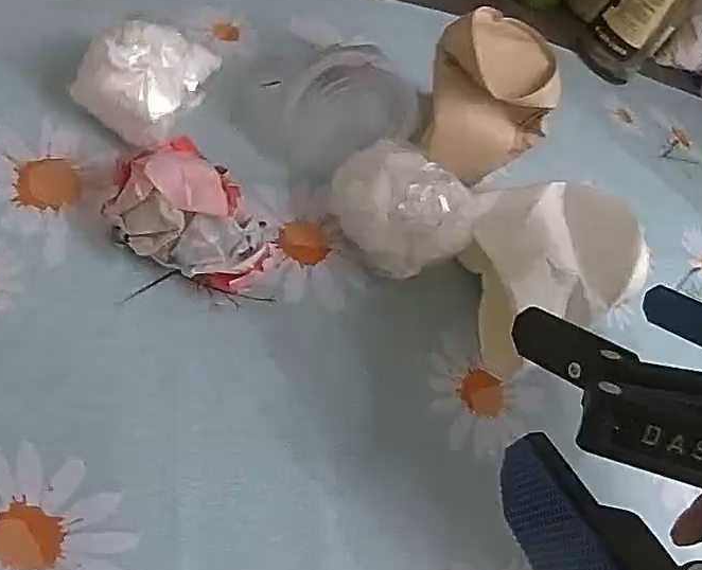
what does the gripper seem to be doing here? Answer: it looks like it's picking up or sorting crumpled rubbish on a table.
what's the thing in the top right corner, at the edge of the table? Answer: a glass bottle with a label
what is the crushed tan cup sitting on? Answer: it's on the light blue tablecloth with the daisy print.
Given 40 cm, is the crumpled white wad at pixel (143, 79) nearer the camera than that? True or false? Answer: true
